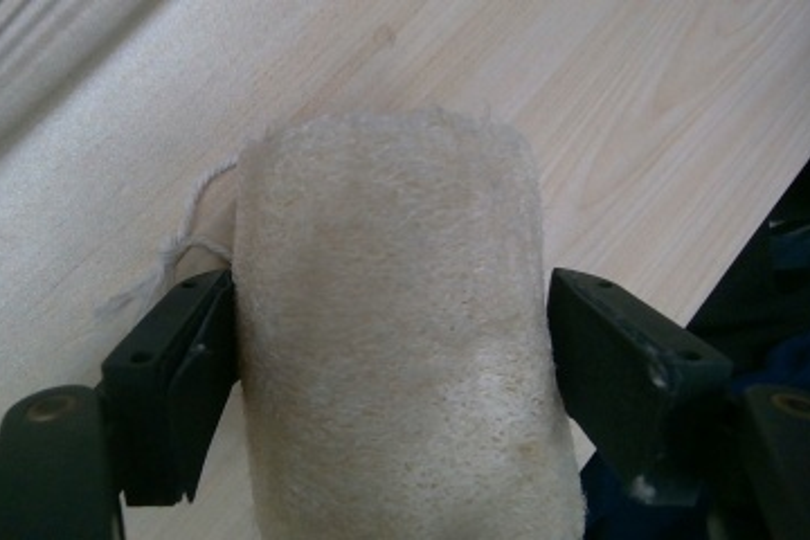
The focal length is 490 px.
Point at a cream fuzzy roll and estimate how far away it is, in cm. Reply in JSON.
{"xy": [412, 444], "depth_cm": 7.5}
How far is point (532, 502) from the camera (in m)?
0.076
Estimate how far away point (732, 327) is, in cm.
25.8
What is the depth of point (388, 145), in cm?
8.1
